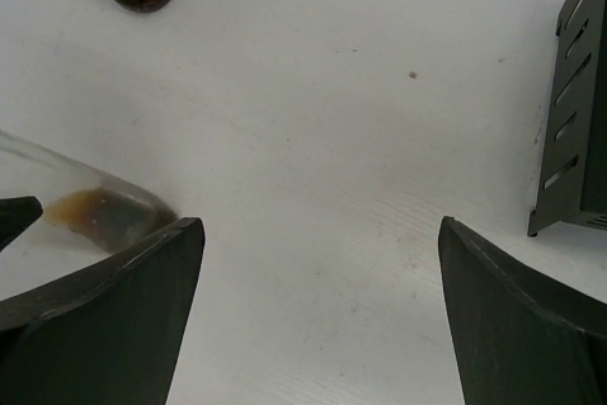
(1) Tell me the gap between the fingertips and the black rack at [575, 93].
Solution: 8.8 inches
